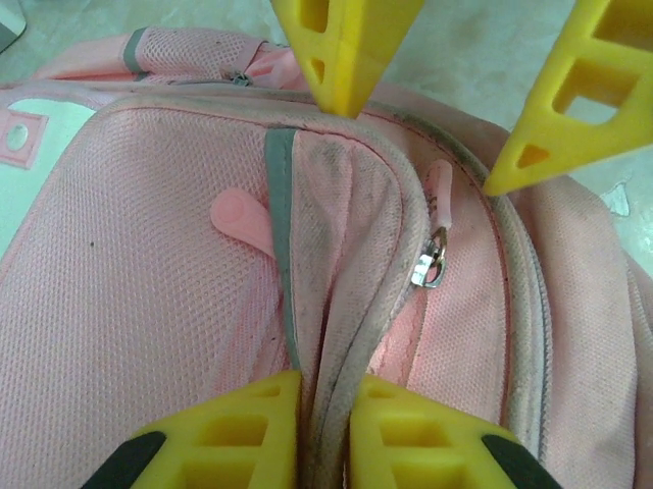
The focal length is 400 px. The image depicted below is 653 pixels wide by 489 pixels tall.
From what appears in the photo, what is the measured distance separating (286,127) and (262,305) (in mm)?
47

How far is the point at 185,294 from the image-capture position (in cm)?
11.0

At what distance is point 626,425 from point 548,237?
0.048 m

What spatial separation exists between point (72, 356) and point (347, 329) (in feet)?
0.274

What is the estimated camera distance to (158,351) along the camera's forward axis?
0.107 meters

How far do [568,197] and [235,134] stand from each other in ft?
0.316

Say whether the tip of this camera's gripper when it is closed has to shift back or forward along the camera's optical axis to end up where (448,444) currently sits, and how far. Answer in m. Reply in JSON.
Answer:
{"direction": "back", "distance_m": 0.029}

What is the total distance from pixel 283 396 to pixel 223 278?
0.041 m

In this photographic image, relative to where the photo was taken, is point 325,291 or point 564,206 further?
point 564,206

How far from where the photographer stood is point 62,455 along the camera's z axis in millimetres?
105

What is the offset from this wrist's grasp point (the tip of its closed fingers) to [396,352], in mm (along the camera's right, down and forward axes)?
(17, -10, 0)

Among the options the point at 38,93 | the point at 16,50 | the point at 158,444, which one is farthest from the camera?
the point at 16,50

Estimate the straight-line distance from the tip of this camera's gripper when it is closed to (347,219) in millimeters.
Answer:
41

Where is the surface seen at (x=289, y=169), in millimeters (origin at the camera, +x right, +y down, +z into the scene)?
(-8, -20, 104)

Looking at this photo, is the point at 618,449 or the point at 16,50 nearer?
the point at 618,449

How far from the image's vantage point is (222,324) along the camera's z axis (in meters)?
0.104

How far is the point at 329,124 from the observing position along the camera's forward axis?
101 millimetres

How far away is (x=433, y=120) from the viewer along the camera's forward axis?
0.443ft

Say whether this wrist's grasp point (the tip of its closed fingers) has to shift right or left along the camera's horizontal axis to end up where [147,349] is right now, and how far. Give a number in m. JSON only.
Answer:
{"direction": "left", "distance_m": 0.047}

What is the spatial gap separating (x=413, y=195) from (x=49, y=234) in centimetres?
11.5

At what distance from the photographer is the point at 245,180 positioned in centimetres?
11.2

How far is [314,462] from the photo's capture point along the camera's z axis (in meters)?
0.072

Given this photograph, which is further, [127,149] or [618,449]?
[127,149]

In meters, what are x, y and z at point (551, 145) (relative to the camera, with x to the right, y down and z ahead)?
(0.045, -0.020, 0.078)

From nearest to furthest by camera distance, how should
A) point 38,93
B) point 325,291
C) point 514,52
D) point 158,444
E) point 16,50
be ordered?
point 158,444
point 325,291
point 38,93
point 514,52
point 16,50

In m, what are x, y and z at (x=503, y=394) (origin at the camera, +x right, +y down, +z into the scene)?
(0.042, 0.034, 0.091)

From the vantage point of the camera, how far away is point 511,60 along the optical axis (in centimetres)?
22.3
